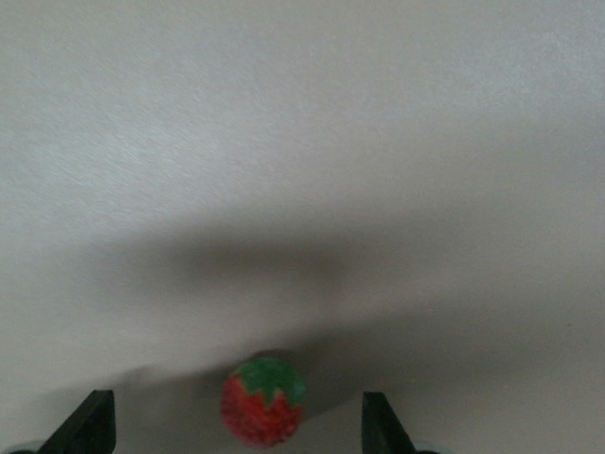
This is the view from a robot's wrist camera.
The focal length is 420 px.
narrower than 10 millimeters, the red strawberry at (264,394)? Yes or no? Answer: No
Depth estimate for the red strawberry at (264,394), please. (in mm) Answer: 145 millimeters
